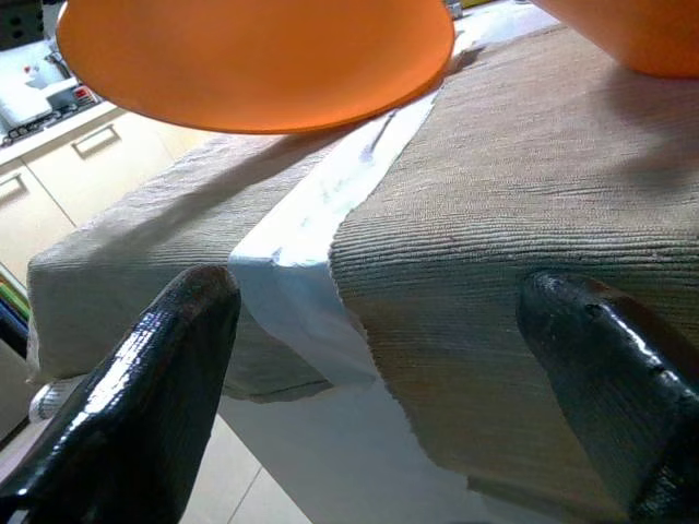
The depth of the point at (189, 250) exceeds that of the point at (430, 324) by 2.4 inches.
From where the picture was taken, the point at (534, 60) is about 8.6 inches away.
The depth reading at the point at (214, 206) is 8.5 inches.
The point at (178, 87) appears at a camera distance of 10.1 inches.
